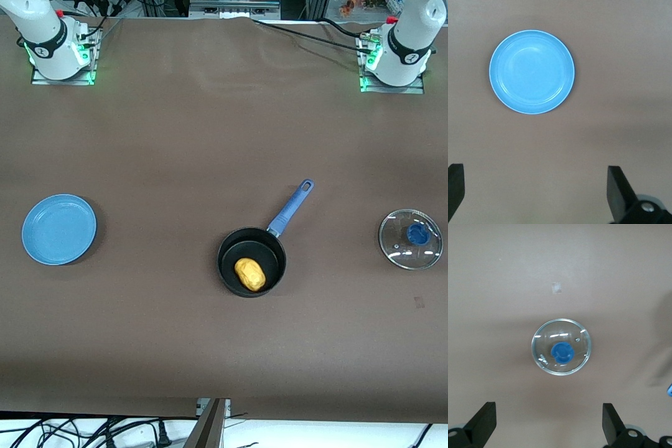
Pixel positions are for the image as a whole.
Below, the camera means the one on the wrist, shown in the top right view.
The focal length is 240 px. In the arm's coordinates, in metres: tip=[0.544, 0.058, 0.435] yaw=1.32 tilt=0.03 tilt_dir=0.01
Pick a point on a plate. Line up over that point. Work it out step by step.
Plate: pixel (532, 72)
Spot straight below the gripper: (546, 80)
Gap right in the image ≈ -0.032 m
Gap up in the image ≈ 0.022 m
Image right, in the arm's axes = (cos(yaw), sin(yaw)) = (cos(1.32), sin(1.32)) = (0.248, 0.969)
Image up, in the arm's axes = (-sin(yaw), cos(yaw)) = (-0.969, 0.248)
Move = gap right · image right + gap up · image up = -0.032 · (0.248, 0.969) + 0.022 · (-0.969, 0.248) = (-0.029, -0.026) m
Goal = tip + move = (0.544, 0.058) + (-0.029, -0.026) = (0.515, 0.032) m
Distance to move = √((-0.029)² + (-0.026)²) = 0.039 m
Lined up to begin with (within 0.02 m)? 0.039 ≥ 0.02, so no
